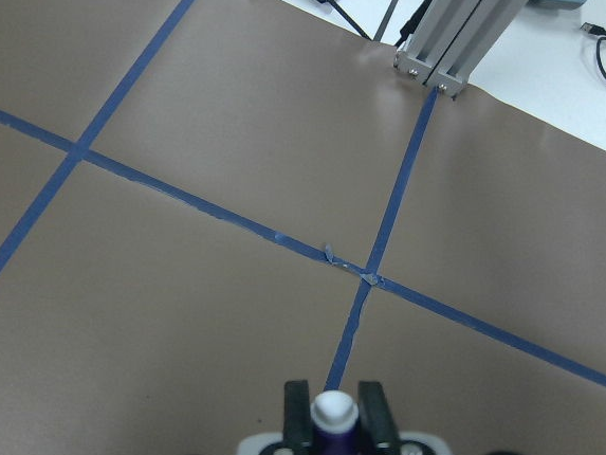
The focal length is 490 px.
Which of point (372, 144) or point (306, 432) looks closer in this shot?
point (306, 432)

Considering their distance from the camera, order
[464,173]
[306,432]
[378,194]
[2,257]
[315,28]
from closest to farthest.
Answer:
[306,432], [2,257], [378,194], [464,173], [315,28]

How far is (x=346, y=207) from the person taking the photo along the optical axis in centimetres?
41.0

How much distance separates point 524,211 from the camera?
1.480 ft

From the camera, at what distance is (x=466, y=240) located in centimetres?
42.4

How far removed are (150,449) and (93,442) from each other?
3.5 cm

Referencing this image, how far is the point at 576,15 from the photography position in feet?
2.316

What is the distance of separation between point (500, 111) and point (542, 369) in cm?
25.1

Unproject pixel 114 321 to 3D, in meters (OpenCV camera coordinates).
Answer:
(-0.129, 0.064, 0.333)

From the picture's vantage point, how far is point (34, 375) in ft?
1.013

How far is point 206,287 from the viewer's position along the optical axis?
35.7 centimetres

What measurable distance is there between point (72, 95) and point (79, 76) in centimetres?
2.0

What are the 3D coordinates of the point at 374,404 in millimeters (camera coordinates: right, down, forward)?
(20, 49, 135)

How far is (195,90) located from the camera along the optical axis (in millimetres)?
424

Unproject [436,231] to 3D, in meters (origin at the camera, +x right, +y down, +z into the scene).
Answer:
(0.114, 0.003, 0.421)

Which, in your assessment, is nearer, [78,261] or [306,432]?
[306,432]

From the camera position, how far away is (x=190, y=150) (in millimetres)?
399

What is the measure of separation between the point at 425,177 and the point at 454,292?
10.7 centimetres

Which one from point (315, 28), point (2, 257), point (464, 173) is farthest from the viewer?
point (315, 28)

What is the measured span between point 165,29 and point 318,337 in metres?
0.304

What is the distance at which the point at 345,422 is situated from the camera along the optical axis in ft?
0.424

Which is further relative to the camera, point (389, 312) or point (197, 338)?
point (389, 312)

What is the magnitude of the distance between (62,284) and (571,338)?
399 millimetres
